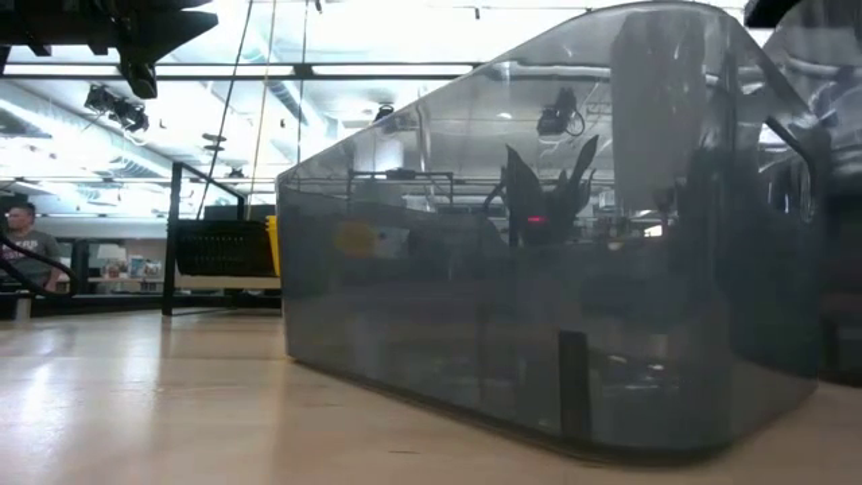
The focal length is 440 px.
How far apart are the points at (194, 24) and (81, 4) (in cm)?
8.4
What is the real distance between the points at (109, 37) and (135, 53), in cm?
2.1
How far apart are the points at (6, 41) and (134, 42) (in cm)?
8.8
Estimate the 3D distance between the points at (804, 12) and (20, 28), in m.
0.539
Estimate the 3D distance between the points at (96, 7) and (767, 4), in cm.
47.1
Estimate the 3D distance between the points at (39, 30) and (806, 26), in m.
0.535
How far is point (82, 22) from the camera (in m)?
0.355
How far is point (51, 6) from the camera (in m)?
0.346
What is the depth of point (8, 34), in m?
0.350
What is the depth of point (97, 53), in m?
0.388
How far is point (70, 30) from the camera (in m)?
0.360
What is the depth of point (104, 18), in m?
0.369
